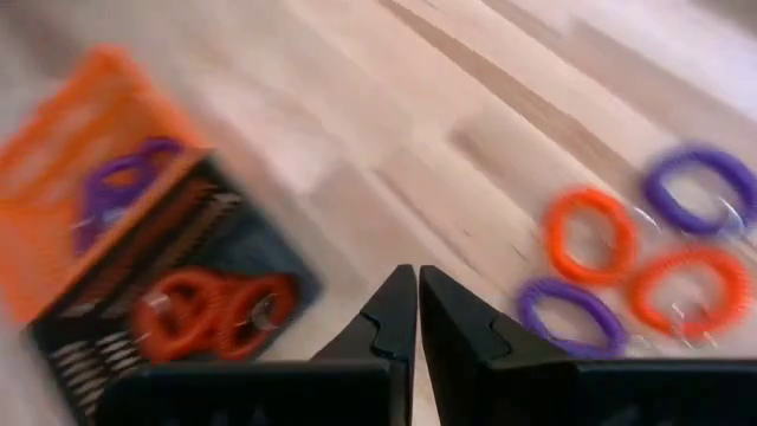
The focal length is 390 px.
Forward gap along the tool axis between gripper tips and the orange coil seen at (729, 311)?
About 63 millimetres.
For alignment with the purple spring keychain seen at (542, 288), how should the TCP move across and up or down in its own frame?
Right by 77 millimetres, down by 56 millimetres.
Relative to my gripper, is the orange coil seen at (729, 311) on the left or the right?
Right.
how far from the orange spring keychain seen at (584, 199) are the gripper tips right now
About 148 millimetres.
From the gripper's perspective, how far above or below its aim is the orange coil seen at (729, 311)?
Down by 55 millimetres.
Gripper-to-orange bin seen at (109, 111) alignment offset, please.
Left by 209 millimetres, up by 28 millimetres.
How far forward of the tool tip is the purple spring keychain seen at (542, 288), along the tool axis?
About 87 millimetres.
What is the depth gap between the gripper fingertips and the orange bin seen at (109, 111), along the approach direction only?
About 190 millimetres.
